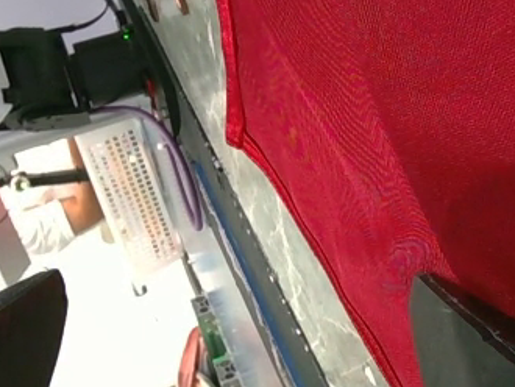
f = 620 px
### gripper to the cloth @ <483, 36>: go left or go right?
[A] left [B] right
[B]

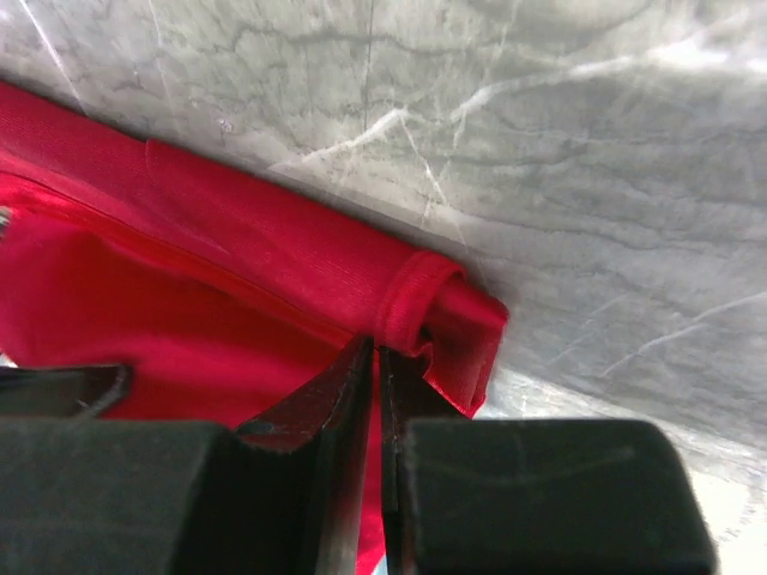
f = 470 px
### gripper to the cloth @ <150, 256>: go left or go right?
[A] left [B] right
[A]

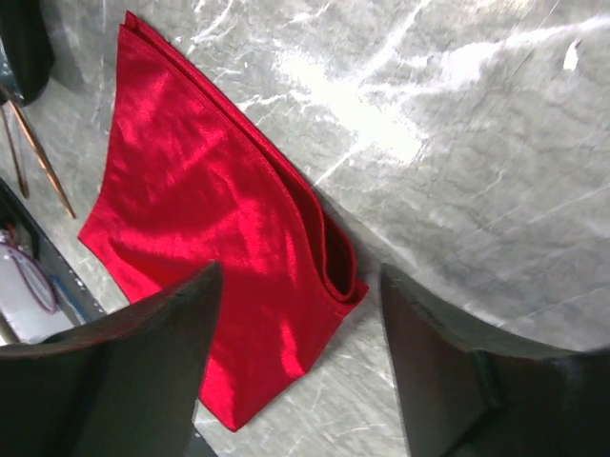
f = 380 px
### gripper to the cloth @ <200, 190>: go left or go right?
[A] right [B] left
[B]

